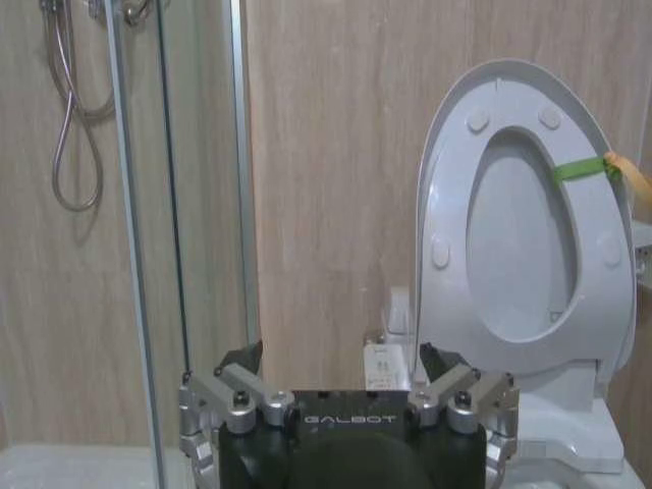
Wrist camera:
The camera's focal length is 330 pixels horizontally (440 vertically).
Work out how far the surface at (437, 203) is from the camera's viewpoint. A rough figure will do. Don't use digits.
=> twenty-five inches
How far from the camera would you say the surface at (45, 77) is? A rough figure will do. Don't use digits.
=> forty inches
How much is the distance from the surface at (104, 165) to the surface at (311, 359)? A rough figure will do. Don't use digits.
=> thirty-one inches
distance the surface at (453, 41) and the surface at (437, 203)
A rough figure will do. Don't use digits.
=> eighteen inches
What is the depth value of the surface at (104, 165)? A rough figure will do. Don't use digits.
=> forty inches
Does the surface at (38, 337) lie beyond 20 inches of the camera? True or false?
=> true
